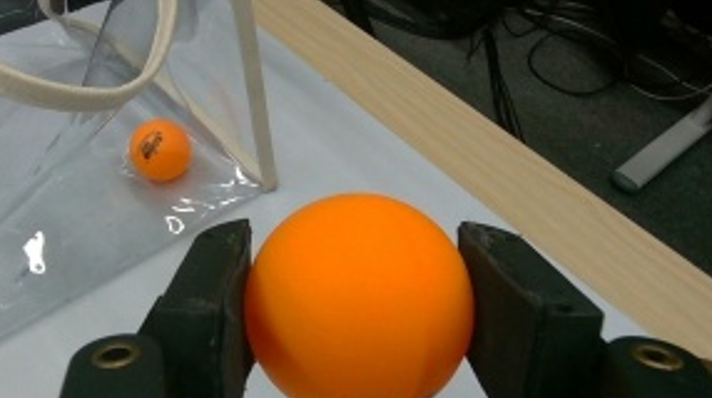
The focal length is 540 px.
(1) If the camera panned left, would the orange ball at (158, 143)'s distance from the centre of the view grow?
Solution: No.
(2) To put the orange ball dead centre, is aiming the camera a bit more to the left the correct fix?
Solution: Yes.
